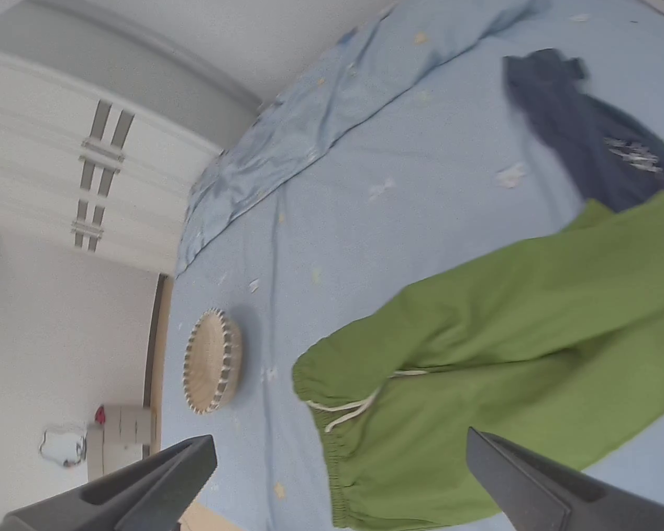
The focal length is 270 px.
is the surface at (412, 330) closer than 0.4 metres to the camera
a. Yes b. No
a. Yes
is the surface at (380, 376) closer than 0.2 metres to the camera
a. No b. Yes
a. No
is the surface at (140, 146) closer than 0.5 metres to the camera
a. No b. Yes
a. No
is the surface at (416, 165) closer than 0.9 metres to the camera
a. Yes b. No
a. Yes
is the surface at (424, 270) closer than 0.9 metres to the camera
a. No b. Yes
b. Yes
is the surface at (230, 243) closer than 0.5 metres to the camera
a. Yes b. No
b. No
